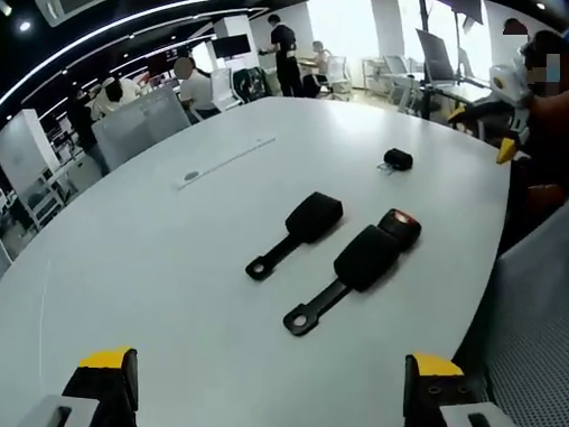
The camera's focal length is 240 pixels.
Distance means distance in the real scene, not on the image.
(1) How long would a straight line from point x=233, y=151 to point x=225, y=122 be?
Solution: About 34.7 centimetres apart.
(2) How far apart, point to point, are point x=194, y=398 and point x=192, y=377?
Solution: 2.5 centimetres
(3) What's the distance between point x=82, y=184 and point x=379, y=79?
Solution: Best guess: 446.3 centimetres.
(4) Is point x=82, y=184 or is point x=194, y=398 the farther one from the camera?
Solution: Point x=82, y=184 is the more distant one.
(5) From the camera, how far is point x=192, y=377?
Solution: I'd estimate 19.5 centimetres.
(6) Need to know the nearer one: point x=379, y=79 or point x=225, y=122.
Solution: It's point x=225, y=122.
(7) How far does the camera sit from point x=233, y=151?
Solution: Looks like 61.2 centimetres.
